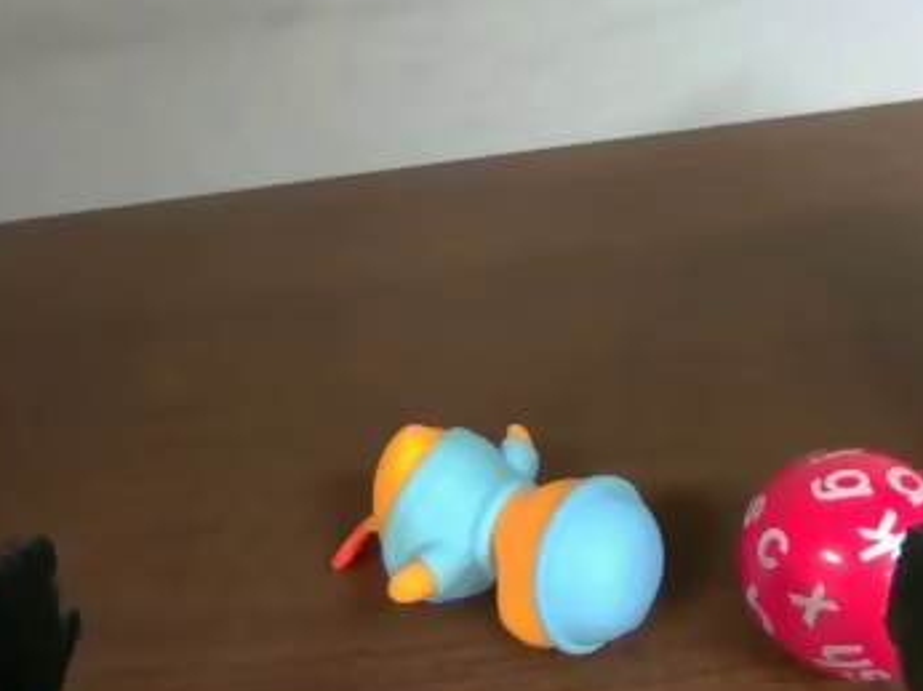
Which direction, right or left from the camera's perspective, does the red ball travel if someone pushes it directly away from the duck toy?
Right
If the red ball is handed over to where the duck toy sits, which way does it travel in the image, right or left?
Left
